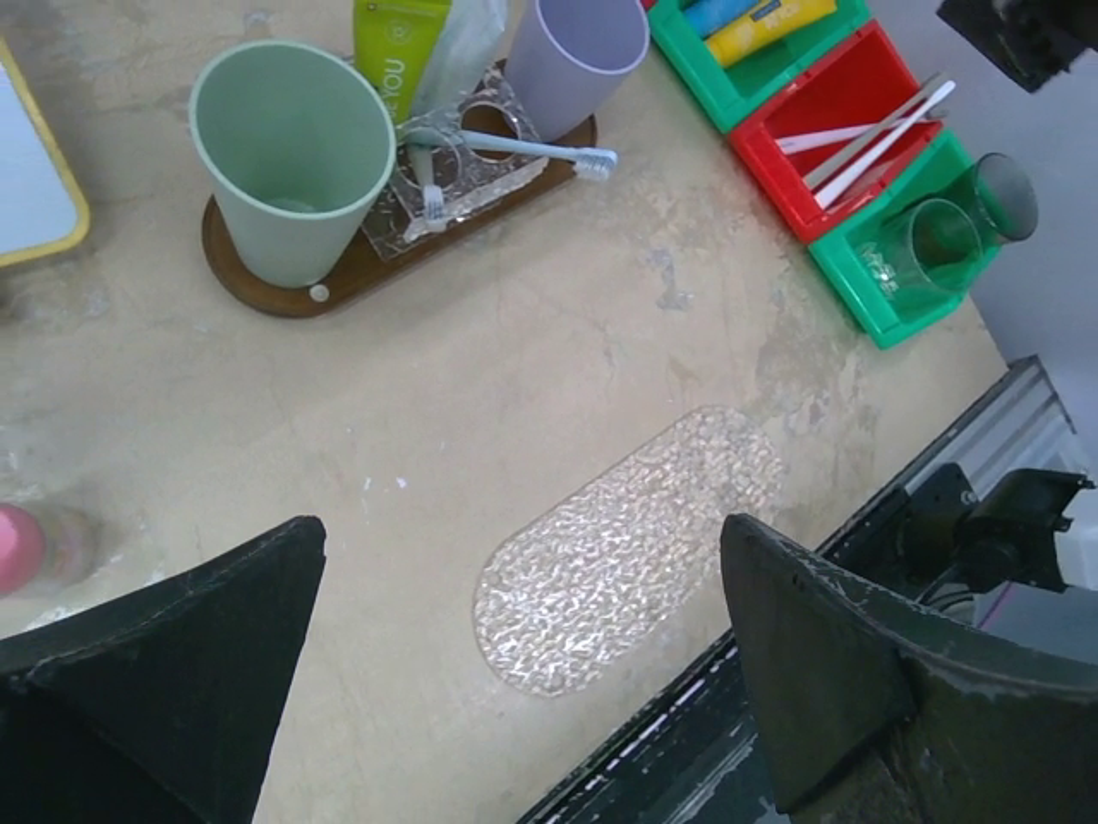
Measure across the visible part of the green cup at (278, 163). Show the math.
Physical size ≈ 8.6 cm
Endpoints: (215, 189), (390, 119)
Apparent size = √((390 − 215)² + (189 − 119)²) = 188 px
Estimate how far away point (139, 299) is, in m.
0.40
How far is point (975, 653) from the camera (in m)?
0.07
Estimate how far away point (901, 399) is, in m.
0.65
